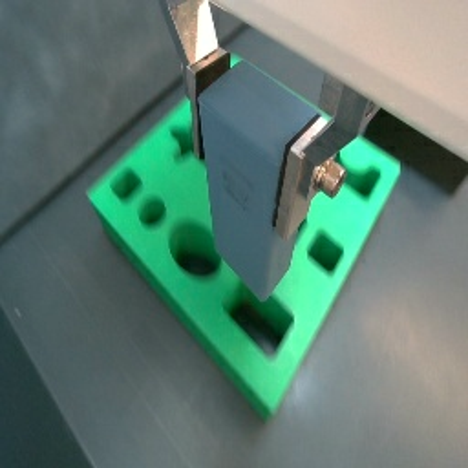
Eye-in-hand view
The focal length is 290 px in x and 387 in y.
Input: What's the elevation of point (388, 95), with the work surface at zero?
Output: 9.0 in
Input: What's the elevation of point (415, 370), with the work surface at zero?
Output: 0.0 in
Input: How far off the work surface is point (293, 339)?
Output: 1.9 in
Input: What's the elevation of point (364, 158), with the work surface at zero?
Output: 1.9 in
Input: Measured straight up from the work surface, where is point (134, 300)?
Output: 0.0 in
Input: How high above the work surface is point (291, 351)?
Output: 1.9 in
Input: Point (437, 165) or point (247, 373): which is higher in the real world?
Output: point (247, 373)
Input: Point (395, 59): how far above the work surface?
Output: 9.2 in
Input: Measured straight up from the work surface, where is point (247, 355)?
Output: 1.9 in
